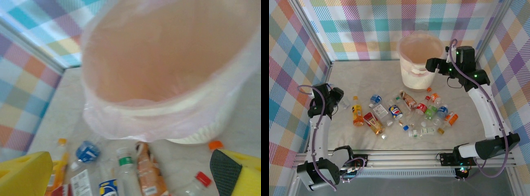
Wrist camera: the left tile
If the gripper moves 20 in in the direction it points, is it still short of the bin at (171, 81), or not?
no
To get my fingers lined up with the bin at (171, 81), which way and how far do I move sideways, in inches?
right by 5.0
